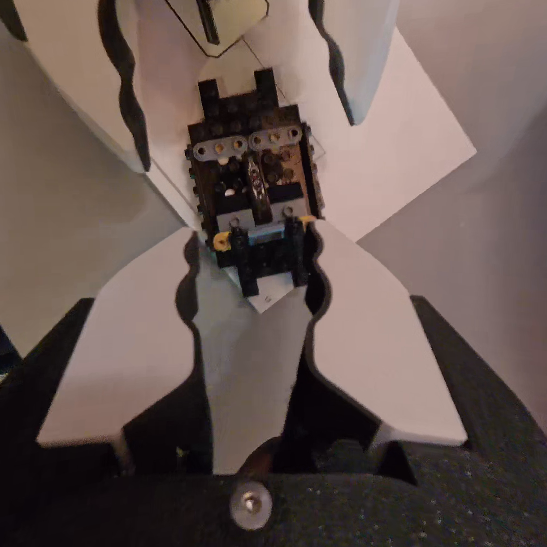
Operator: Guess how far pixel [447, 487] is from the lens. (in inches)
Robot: I'd estimate 2.3 in.
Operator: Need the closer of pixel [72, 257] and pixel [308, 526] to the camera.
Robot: Pixel [308, 526], it seems.
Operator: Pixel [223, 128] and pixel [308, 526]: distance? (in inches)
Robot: About 5.7 in.
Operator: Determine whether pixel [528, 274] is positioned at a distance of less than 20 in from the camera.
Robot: Yes.
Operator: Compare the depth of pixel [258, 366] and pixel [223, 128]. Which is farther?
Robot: Pixel [258, 366], by depth.
